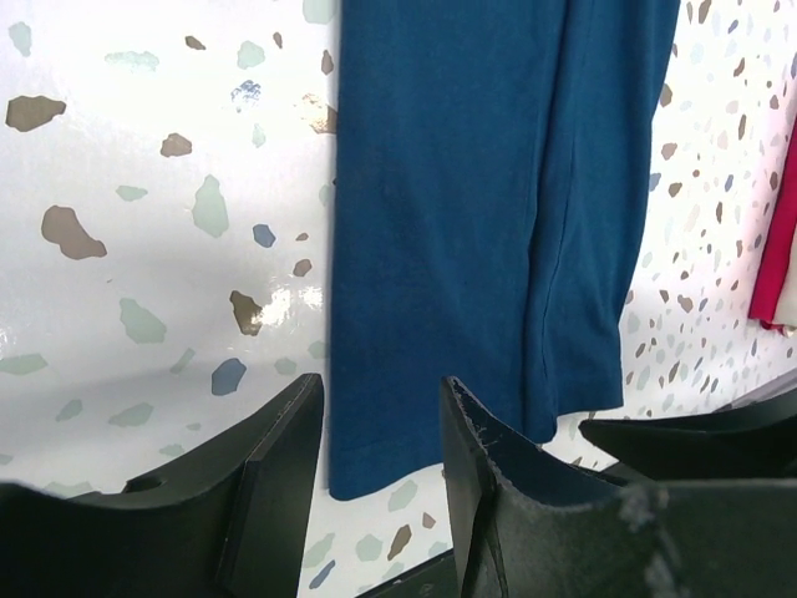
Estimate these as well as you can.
What's the straight-line gap from fingertip to the navy cloth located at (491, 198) (centimetres)?
13.2
